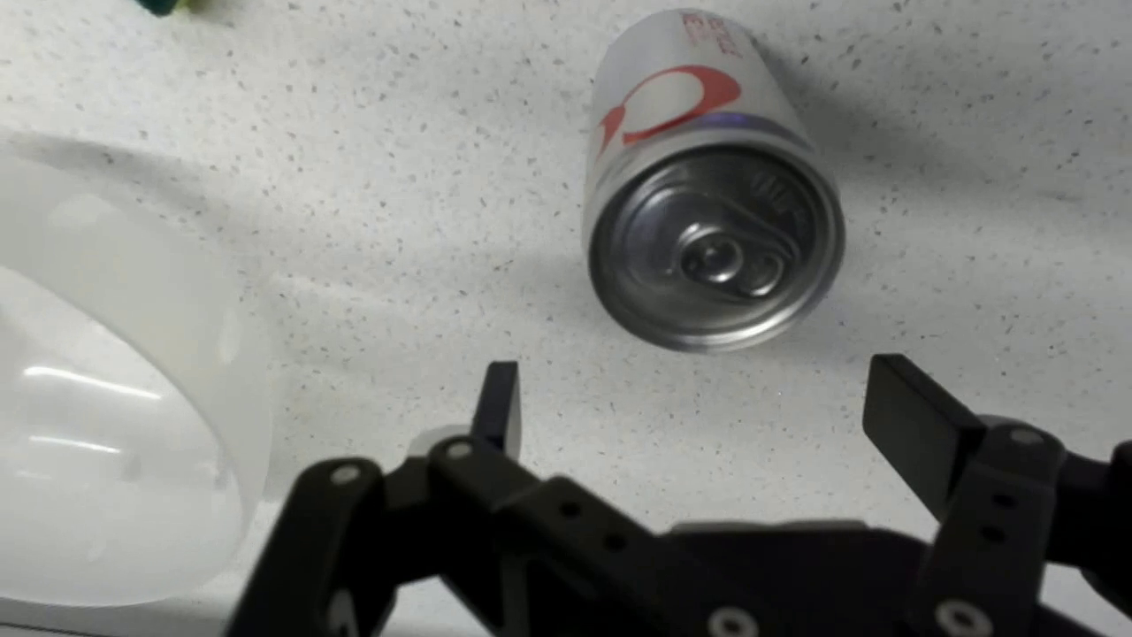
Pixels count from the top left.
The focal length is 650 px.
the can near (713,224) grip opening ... 5.1 cm
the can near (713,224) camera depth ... 13.3 cm
